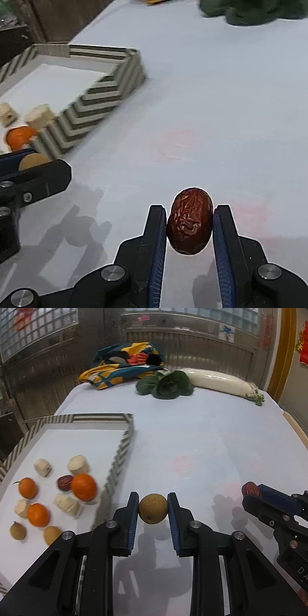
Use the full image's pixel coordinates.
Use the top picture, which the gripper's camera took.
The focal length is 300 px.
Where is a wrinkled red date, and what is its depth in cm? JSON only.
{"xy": [190, 226], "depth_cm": 11.6}
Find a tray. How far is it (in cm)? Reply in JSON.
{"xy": [84, 106], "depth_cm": 25.5}
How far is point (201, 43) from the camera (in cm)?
35.2
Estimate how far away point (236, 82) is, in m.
0.278
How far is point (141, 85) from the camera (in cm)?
30.8
